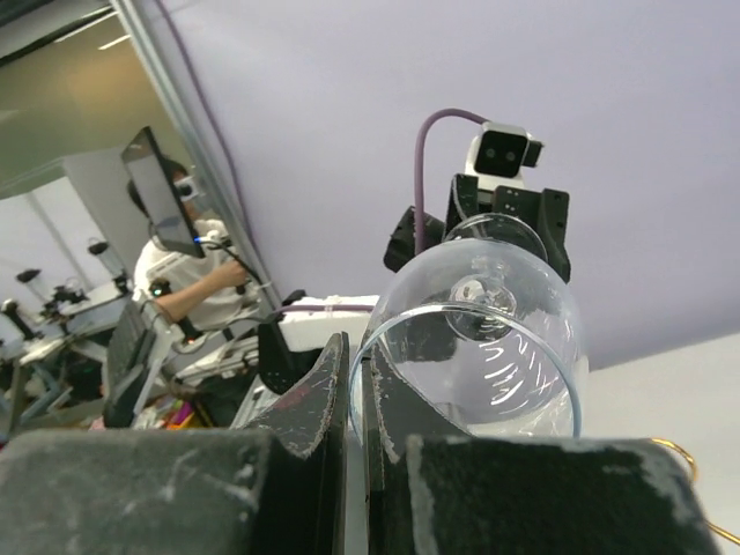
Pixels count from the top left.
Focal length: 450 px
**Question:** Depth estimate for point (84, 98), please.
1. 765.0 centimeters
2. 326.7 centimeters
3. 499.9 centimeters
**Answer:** 2

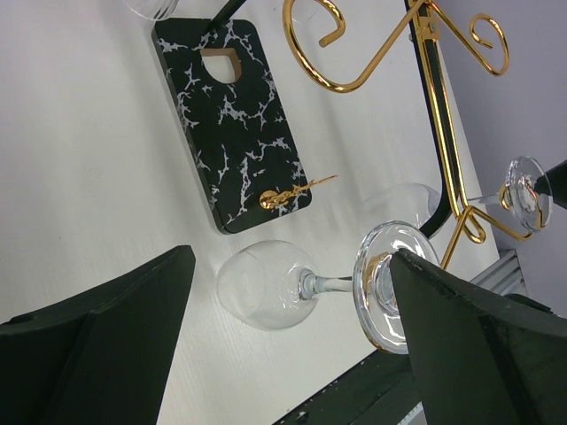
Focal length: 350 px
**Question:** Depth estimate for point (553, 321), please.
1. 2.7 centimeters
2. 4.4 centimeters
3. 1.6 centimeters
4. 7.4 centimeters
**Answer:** 4

